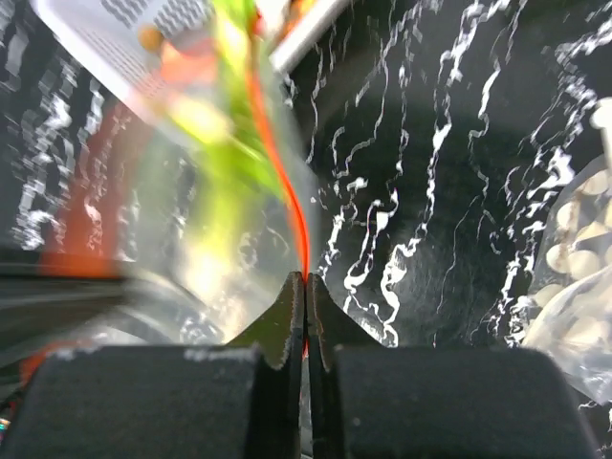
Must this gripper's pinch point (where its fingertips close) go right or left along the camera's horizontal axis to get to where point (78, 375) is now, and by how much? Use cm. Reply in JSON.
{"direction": "left", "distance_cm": 1.9}

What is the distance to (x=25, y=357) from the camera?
13.0cm

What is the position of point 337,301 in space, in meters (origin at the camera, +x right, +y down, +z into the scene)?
(0.031, 0.077, 0.423)

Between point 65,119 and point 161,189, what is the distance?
0.171 metres

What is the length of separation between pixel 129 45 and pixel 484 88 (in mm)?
415

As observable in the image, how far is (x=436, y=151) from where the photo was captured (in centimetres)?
40.6

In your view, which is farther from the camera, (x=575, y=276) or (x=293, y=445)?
(x=575, y=276)

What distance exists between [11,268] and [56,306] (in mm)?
17

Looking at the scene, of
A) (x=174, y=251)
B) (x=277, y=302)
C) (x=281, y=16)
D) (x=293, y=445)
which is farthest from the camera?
(x=174, y=251)

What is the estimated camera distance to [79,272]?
126 mm

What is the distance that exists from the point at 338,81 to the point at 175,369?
17.19 inches

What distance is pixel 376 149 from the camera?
41.7 centimetres

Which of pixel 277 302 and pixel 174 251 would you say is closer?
pixel 277 302

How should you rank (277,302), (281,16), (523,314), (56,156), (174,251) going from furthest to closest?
(56,156) > (174,251) > (523,314) > (281,16) > (277,302)

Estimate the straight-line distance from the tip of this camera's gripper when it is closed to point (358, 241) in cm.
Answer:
27.6

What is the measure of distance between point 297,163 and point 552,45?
0.295 m

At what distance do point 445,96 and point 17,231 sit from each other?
22.43 inches

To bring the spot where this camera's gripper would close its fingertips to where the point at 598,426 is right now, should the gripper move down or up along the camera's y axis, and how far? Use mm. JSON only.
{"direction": "down", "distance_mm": 175}

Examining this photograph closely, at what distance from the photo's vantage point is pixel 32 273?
116 mm

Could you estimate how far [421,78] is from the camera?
0.410m

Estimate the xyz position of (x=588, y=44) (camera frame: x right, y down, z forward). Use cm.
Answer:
(28.6, -19.4, 38.1)

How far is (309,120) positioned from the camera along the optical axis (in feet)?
1.416

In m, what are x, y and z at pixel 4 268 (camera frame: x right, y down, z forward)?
(-0.092, 0.010, 0.111)

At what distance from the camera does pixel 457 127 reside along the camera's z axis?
1.320 ft

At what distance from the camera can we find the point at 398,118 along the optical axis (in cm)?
41.4

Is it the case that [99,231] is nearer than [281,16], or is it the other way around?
[281,16]

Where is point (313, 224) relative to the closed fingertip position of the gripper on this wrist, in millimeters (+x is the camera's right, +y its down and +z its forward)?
(6, -30, 280)
